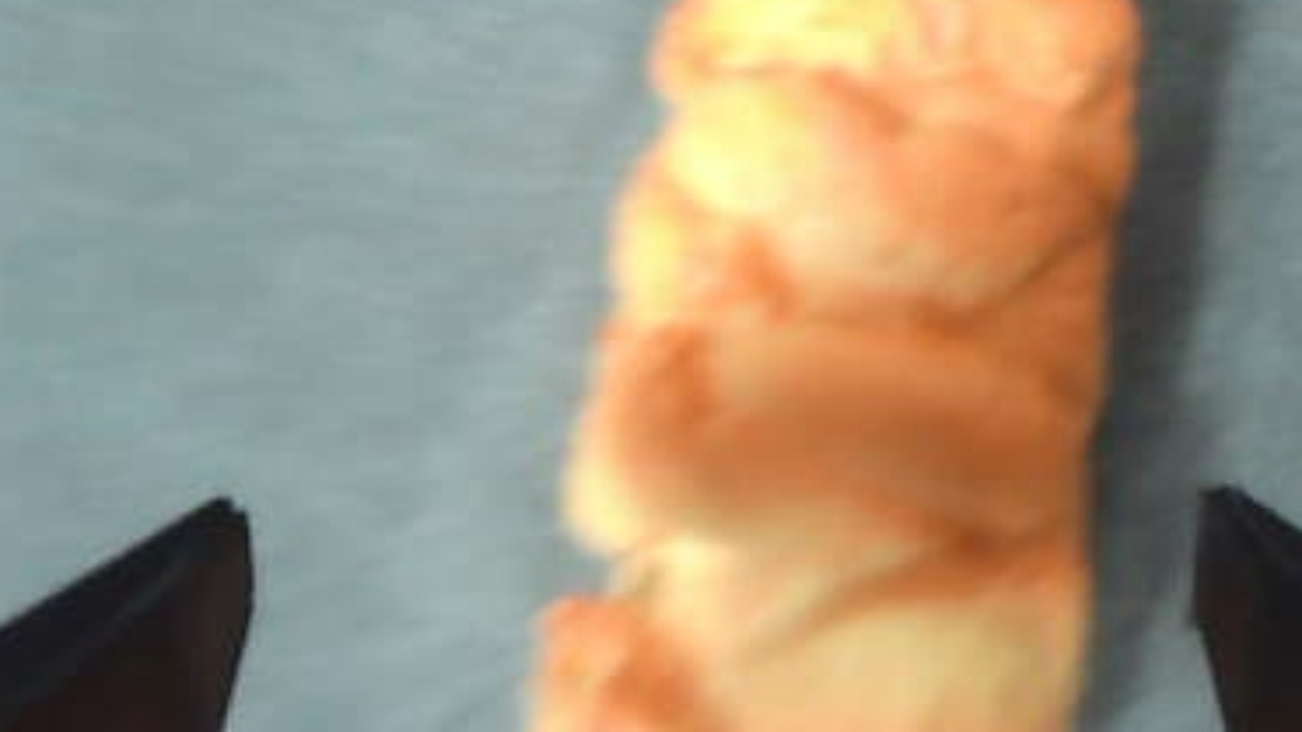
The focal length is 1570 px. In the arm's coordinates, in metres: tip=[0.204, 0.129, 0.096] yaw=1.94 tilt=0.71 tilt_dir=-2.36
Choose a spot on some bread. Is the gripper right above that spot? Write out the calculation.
Bread: pixel (848, 401)
Where the gripper would land: (853, 559)
Offset right in the picture: about 0.000 m
Offset up in the picture: about 0.016 m
Picture right, in the arm's axes = (cos(yaw), sin(yaw)) = (cos(1.94), sin(1.94)) = (-0.361, 0.933)
Picture up, in the arm's axes = (-sin(yaw), cos(yaw)) = (-0.933, -0.361)
Move = offset right * picture right + offset up * picture up = 0.000 * (-0.361, 0.933) + 0.016 * (-0.933, -0.361) = (-0.015, -0.006) m
New position = tip + move = (0.204, 0.129) + (-0.015, -0.006) = (0.189, 0.123) m
Length of the move = sqrt((-0.015)^2 + (-0.006)^2) = 0.016 m
Lined up (within 0.02 m)? 0.016 < 0.02, so yes
